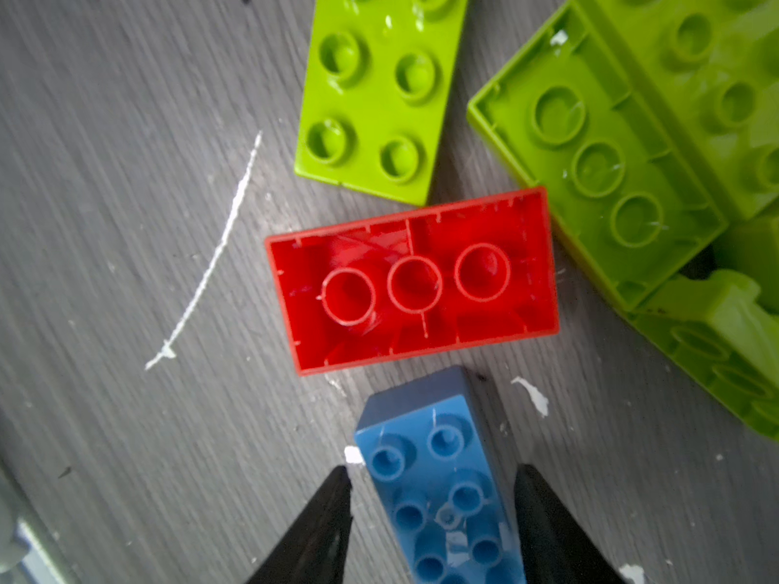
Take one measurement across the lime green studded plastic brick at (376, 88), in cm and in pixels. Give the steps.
Real span ~ 3.1 cm
Edges: (306, 74), (446, 103)
Span in the image = sqrt((446 - 306)**2 + (103 - 74)**2) = 143 px
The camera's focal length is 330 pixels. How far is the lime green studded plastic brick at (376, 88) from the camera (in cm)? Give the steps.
Distance = focal length * real span / span in the image = 330 * 3.1 / 143 = 7.2 cm
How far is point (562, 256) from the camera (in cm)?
9.7
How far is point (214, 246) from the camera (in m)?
0.098
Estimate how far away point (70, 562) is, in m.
0.119
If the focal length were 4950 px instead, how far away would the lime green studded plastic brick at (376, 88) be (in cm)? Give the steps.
Distance = focal length * real span / span in the image = 4950 * 3.1 / 143 = 107.3 cm
